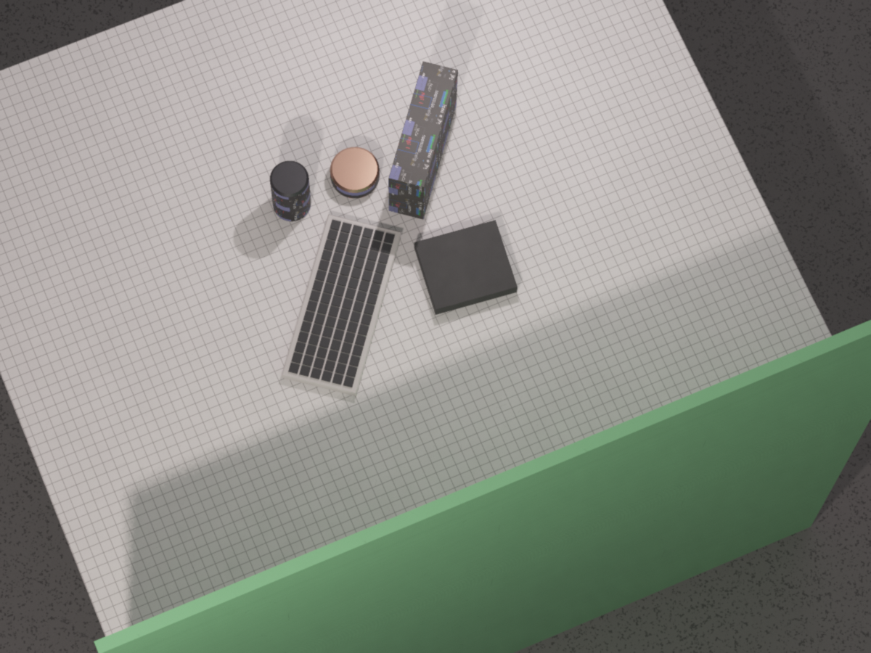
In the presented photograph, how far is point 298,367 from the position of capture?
15.061 feet

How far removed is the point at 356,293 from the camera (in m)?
4.638

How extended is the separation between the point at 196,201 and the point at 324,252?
0.800 ft

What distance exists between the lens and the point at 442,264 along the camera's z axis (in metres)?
4.643

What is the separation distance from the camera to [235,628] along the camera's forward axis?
4.128 metres

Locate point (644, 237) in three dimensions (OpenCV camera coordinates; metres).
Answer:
(0.359, -0.152, 4.691)

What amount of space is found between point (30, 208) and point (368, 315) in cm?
61.5

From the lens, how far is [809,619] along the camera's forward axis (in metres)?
5.269

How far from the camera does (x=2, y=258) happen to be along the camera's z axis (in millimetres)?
4665

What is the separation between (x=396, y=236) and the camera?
4.672 m

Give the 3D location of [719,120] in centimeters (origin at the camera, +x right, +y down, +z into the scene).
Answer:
(49.4, -35.9, 476.4)

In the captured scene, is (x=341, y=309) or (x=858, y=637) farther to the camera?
(x=858, y=637)

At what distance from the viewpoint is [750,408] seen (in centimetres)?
420.8

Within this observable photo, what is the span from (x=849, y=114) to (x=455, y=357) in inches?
54.13

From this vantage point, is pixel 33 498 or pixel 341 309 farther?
pixel 33 498

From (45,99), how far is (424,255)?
0.724 m
